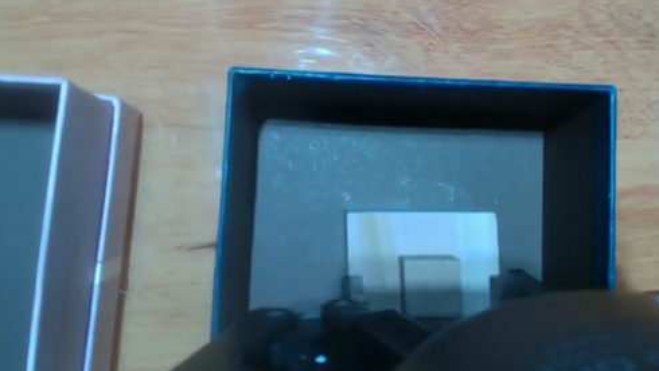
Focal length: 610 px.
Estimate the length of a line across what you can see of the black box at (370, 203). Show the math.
Real size ≈ 14.9 cm
Endpoints: (220, 202), (613, 205)
Size in pixels = √((613 - 220)² + (205 - 202)²) = 393 px
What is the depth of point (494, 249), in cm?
23.1
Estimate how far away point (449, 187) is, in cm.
29.7
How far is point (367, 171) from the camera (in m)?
0.298
